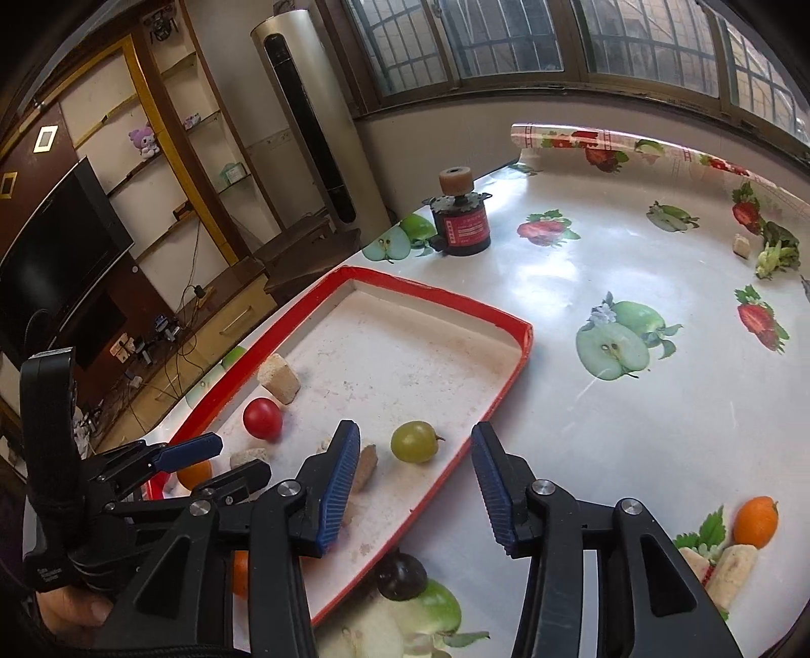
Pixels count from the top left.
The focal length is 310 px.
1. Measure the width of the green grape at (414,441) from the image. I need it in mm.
27 millimetres
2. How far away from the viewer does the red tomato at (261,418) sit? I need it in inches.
8.1 inches
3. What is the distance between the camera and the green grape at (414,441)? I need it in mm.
172 millimetres
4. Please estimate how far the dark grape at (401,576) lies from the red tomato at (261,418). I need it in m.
0.149 metres
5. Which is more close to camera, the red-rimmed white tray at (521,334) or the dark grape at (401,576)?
the dark grape
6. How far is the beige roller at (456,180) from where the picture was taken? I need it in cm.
26.6 centimetres
